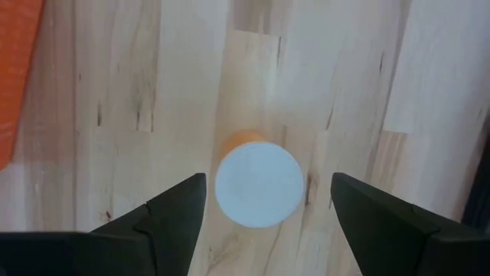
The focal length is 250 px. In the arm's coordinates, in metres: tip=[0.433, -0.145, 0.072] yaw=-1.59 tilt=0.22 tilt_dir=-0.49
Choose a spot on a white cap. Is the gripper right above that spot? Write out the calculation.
White cap: at (259, 175)
Spot straight below the gripper: (264, 172)
Gap right in the picture ~ -0.002 m
Gap up in the picture ~ -0.001 m
Picture right, in the arm's axes = (cos(yaw), sin(yaw)) = (cos(-1.59), sin(-1.59)) = (-0.019, -1.000)
Picture up, in the arm's axes = (-sin(yaw), cos(yaw)) = (1.000, -0.019)
Move = gap right * picture right + gap up * picture up = -0.002 * (-0.019, -1.000) + (-0.001) * (1.000, -0.019) = (-0.001, 0.002) m
Target = tip + move = (0.433, -0.145) + (-0.001, 0.002) = (0.432, -0.143) m
Distance to move = sqrt((-0.001)**2 + 0.002**2) = 0.002 m
Lined up (within 0.02 m)? 0.002 < 0.02, so yes
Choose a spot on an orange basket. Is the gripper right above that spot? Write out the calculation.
Orange basket: at (14, 27)
Spot straight below the gripper: (264, 172)
Gap right in the picture ~ -0.131 m
Gap up in the picture ~ 0.074 m
Picture right, in the arm's axes = (cos(yaw), sin(yaw)) = (cos(-1.59), sin(-1.59)) = (-0.019, -1.000)
Picture up, in the arm's axes = (-sin(yaw), cos(yaw)) = (1.000, -0.019)
Move = gap right * picture right + gap up * picture up = -0.131 * (-0.019, -1.000) + 0.074 * (1.000, -0.019) = (0.076, 0.130) m
Target = tip + move = (0.433, -0.145) + (0.076, 0.130) = (0.509, -0.015) m
Distance to move = sqrt(0.076**2 + 0.130**2) = 0.151 m
Lined up (within 0.02 m)? 0.151 >= 0.02, so no
